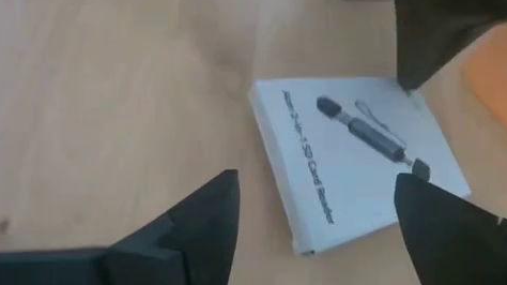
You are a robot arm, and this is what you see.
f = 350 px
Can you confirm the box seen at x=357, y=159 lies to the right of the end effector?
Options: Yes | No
Yes

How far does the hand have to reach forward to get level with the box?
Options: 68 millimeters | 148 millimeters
68 millimeters

